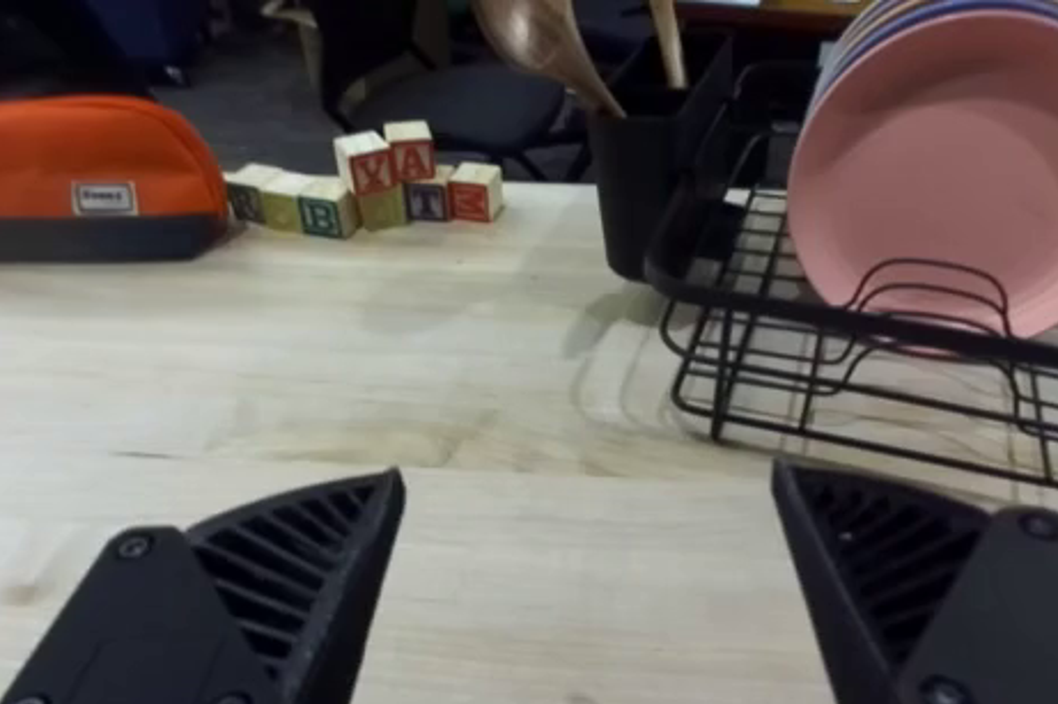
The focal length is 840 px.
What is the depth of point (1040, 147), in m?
0.433
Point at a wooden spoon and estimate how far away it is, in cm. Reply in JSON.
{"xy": [545, 42], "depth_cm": 37.7}
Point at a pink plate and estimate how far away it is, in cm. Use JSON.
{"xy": [976, 157], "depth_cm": 44.2}
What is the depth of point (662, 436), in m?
0.425
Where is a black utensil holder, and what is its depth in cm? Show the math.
Position in the image: (646, 145)
Opposite edges: (590, 115), (691, 163)
Span in the image = √((691 - 590)² + (163 - 115)²) = 112 px
Actual span ≈ 5.9 cm
Depth = focal length × actual span / span in the image = 840 × 5.9 / 112 = 44.2 cm
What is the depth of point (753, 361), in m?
0.472
